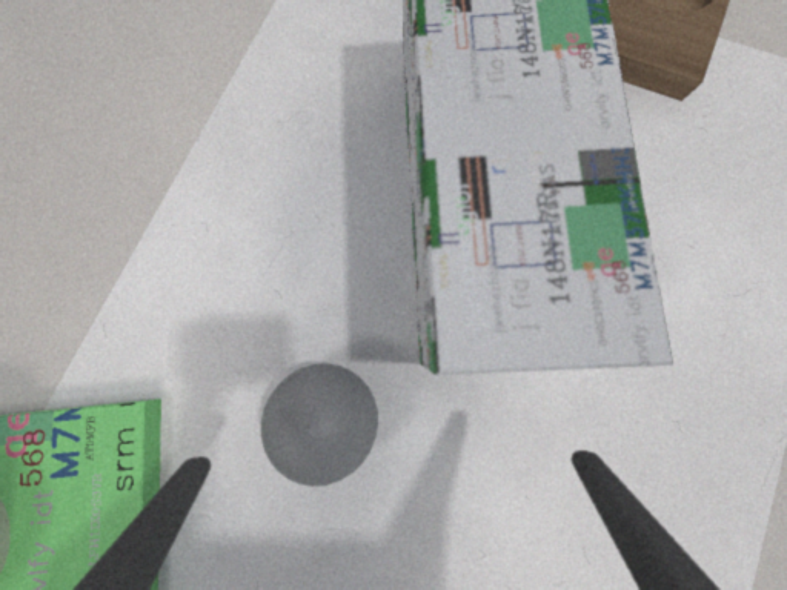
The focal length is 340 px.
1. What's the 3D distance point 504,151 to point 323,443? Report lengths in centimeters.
9.8
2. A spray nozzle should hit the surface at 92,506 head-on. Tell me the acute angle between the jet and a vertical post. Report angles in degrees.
0
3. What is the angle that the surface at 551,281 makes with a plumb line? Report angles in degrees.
90
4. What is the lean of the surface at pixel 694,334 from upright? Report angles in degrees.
90
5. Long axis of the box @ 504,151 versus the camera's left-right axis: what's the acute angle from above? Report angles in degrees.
88
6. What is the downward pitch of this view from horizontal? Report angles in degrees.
80
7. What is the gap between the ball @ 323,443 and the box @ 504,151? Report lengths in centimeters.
2.2
